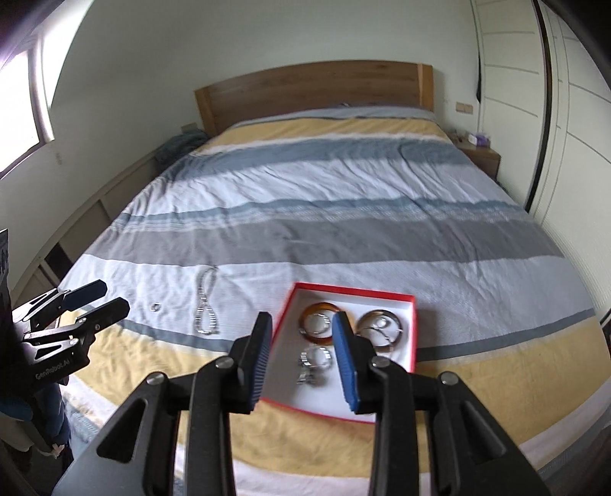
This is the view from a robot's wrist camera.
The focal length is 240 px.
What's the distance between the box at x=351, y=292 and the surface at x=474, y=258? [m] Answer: About 0.298 meters
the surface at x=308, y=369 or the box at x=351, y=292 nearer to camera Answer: The surface at x=308, y=369
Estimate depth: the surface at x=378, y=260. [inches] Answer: About 17.7 inches
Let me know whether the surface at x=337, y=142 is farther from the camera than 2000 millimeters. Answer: Nope
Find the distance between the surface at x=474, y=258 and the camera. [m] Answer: About 0.408 meters
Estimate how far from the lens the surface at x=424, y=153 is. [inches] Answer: About 35.0 inches
